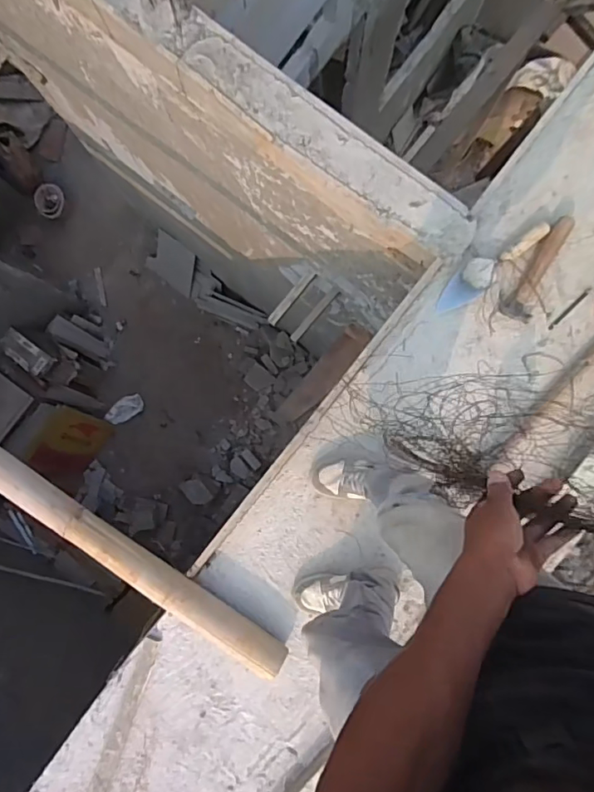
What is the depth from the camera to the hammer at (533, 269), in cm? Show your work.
Edge pixels: (561, 217), (512, 317)
Real size parallel to the image plane ≈ 26.6 cm
Size in the image = √((561 - 512)² + (317 - 217)²) = 111 px
Focal length ≈ 510 px
Depth = focal length × real size / size in the image = 510 × 26.6 / 111 = 122.2 cm
